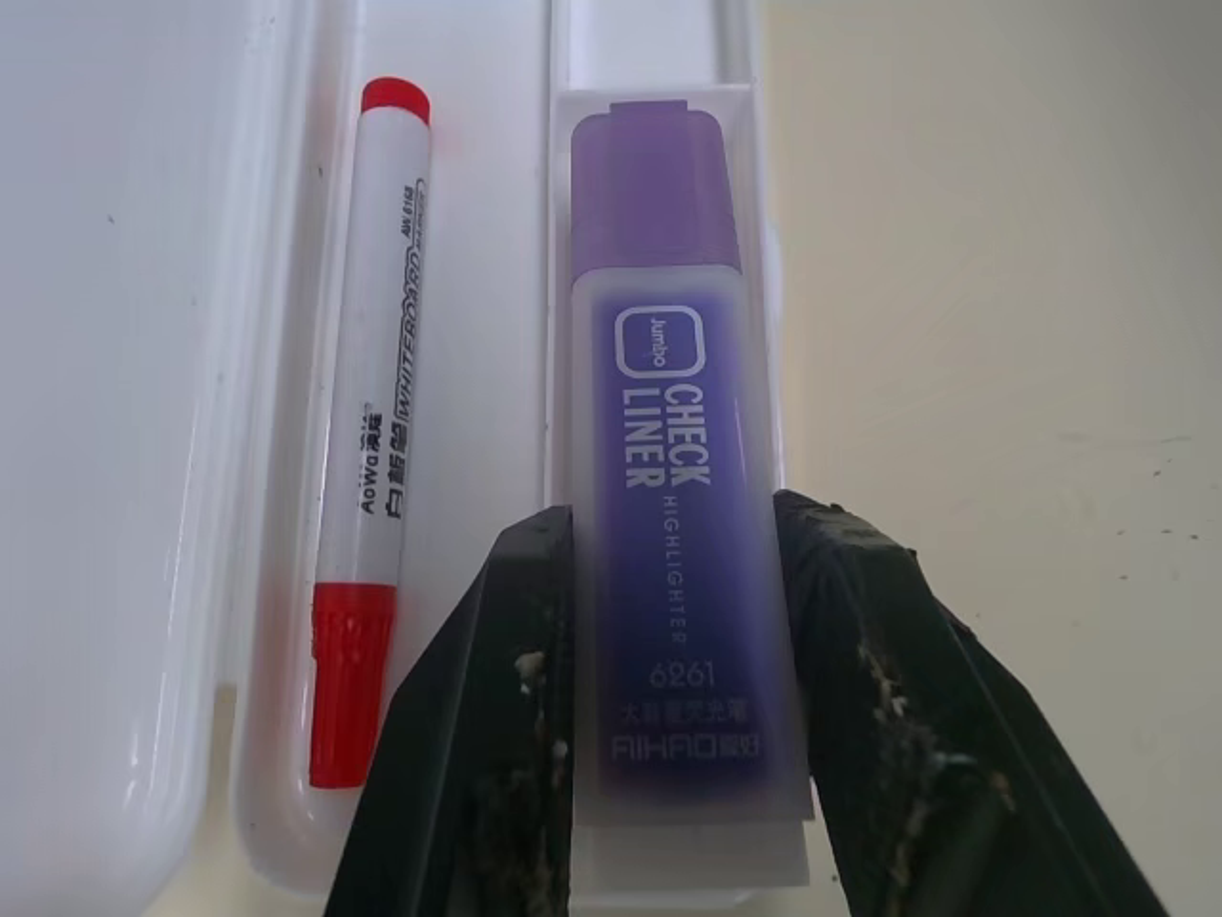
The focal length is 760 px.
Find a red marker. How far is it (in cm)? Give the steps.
Location: (373, 535)
Opposite edges: (336, 789), (404, 79)
Apparent size = √((404 − 336)² + (789 − 79)²) = 713 px
Actual size ≈ 13.3 cm
Distance from the camera = focal length × actual size ÷ apparent size = 760 × 13.3 ÷ 713 = 14.2 cm
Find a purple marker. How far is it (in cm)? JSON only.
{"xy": [671, 554], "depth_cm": 8.3}
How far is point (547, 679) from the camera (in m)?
0.064
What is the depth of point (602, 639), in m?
0.081
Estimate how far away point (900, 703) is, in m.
0.061
